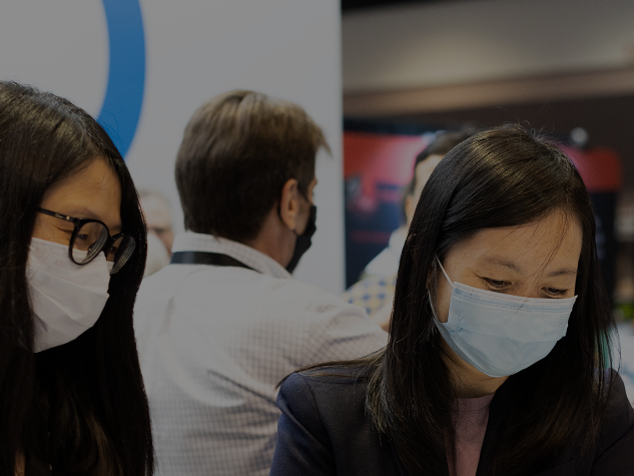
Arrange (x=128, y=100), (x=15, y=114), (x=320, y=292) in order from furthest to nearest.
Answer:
(x=128, y=100) > (x=320, y=292) > (x=15, y=114)

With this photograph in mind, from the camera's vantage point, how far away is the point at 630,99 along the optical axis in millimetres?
10285

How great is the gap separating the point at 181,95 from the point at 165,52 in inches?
4.8

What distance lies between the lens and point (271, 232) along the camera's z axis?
2215mm

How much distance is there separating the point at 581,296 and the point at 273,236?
81cm

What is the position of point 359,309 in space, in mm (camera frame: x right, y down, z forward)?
(93, 156, 2056)

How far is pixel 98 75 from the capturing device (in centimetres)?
242

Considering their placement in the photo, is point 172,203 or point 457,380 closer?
point 457,380

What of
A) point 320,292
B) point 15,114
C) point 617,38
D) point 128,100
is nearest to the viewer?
point 15,114

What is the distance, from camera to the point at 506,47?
992 centimetres

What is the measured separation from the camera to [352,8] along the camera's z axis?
10589 millimetres

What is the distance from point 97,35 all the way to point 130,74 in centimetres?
14

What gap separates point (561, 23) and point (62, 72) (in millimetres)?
8120

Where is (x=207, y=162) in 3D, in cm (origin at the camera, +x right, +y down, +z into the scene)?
(-25, -17, 219)

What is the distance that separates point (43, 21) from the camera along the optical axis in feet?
7.56

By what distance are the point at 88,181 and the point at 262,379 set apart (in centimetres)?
64

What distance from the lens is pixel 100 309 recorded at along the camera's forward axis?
159 centimetres

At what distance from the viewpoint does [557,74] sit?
9.77 m

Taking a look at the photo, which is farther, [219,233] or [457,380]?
[219,233]

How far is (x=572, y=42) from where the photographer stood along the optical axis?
960cm

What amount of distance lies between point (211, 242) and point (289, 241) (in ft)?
0.65

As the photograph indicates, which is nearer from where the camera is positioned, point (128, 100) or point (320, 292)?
point (320, 292)

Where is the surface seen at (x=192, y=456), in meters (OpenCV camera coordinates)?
(-0.27, 0.47, 2.06)
